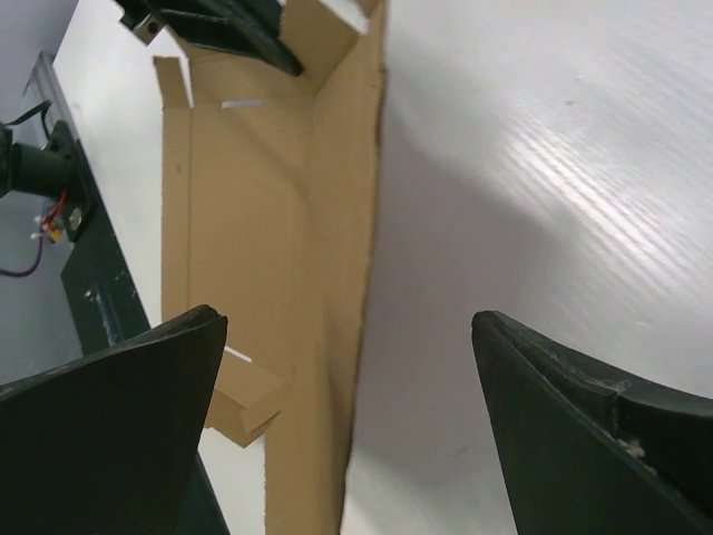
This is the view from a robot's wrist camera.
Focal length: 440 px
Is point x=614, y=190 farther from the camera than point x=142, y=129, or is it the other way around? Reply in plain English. Of point x=614, y=190 and point x=142, y=129, the camera is farther from point x=142, y=129.
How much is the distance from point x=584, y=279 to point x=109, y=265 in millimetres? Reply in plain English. The 3D distance between point x=584, y=279 and point x=109, y=265 comes to 495 mm.
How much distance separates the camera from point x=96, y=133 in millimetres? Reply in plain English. Along the camera's viewing axis, point x=96, y=133 is 571 mm out.
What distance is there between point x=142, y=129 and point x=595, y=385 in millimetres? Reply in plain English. Measured point to point, point x=142, y=129 and point x=595, y=385 are 533 mm apart.
